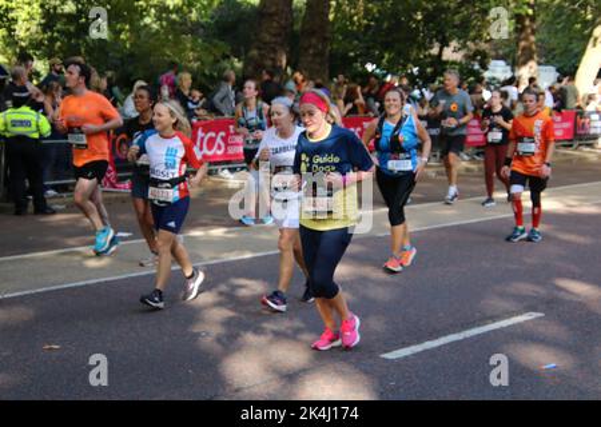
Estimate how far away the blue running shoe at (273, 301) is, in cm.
833.6
